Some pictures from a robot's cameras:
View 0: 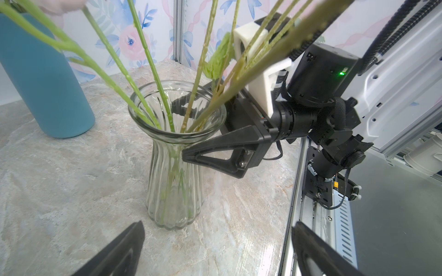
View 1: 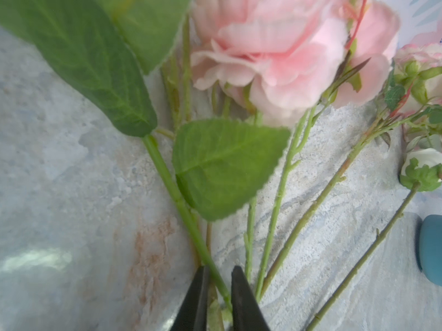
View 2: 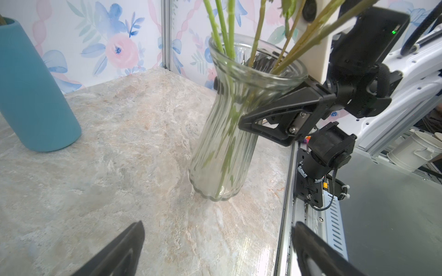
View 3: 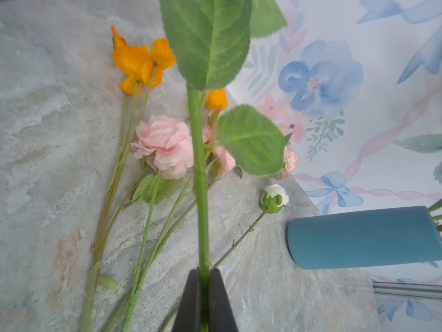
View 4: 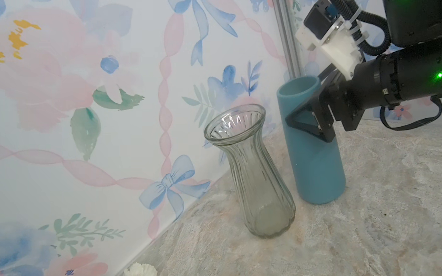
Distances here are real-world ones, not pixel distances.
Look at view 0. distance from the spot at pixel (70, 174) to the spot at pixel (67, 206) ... 6.5 cm
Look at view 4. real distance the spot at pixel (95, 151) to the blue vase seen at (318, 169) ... 42.1 cm
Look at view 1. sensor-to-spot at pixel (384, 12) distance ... 11.6 cm
